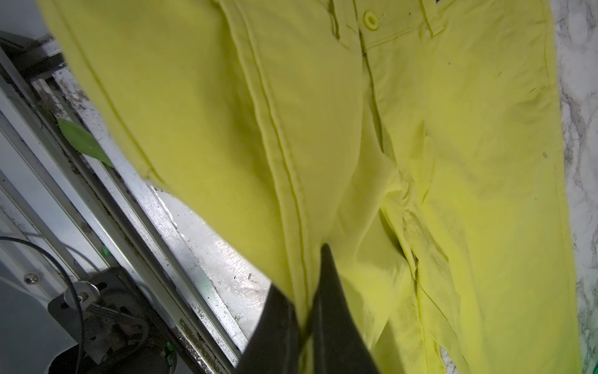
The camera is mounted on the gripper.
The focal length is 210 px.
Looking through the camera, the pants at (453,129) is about 0.196 m away.
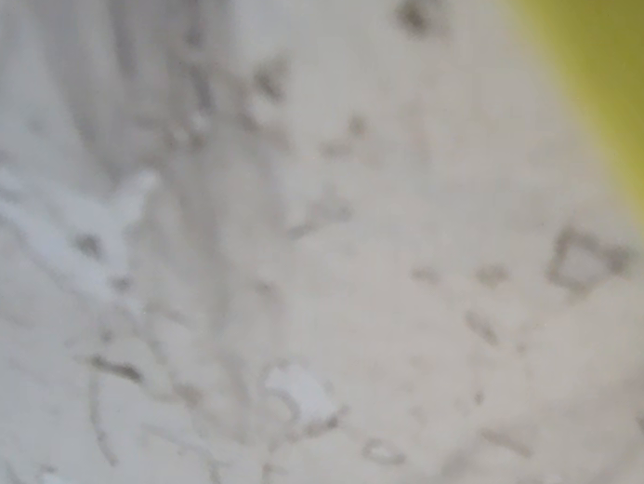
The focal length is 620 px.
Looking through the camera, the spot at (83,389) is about 0.097 m away.
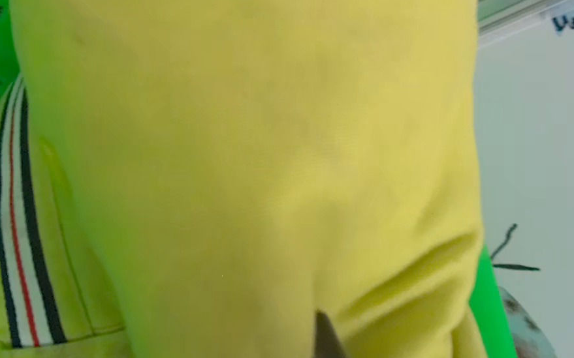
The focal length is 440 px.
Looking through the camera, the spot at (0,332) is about 0.140 m away.
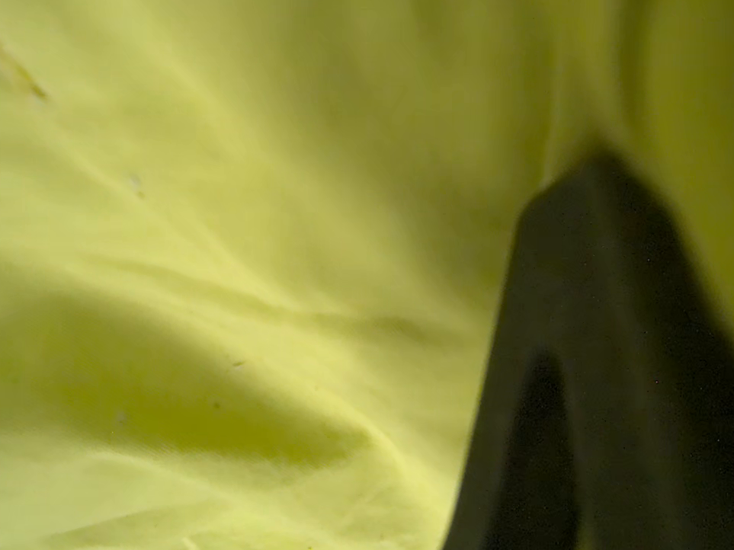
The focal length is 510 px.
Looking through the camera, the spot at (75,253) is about 0.093 m away.
